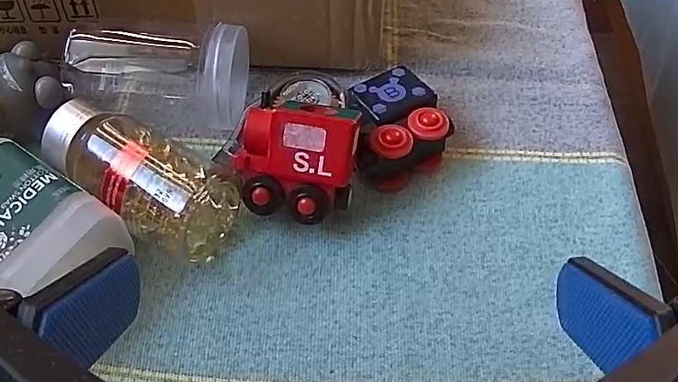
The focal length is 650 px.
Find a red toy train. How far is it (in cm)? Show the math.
Pixel: (296, 157)
Opposite edges: (238, 175), (451, 121)
Apparent span = sqrt((451 - 238)**2 + (175 - 121)**2) = 220 px
Physical span ~ 10.1 cm
Depth = focal length * physical span / apparent span = 650 * 10.1 / 220 = 29.8 cm
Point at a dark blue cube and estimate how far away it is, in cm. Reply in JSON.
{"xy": [394, 94], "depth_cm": 31.8}
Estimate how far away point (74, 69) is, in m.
0.305
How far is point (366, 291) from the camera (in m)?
0.275
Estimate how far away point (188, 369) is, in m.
0.245
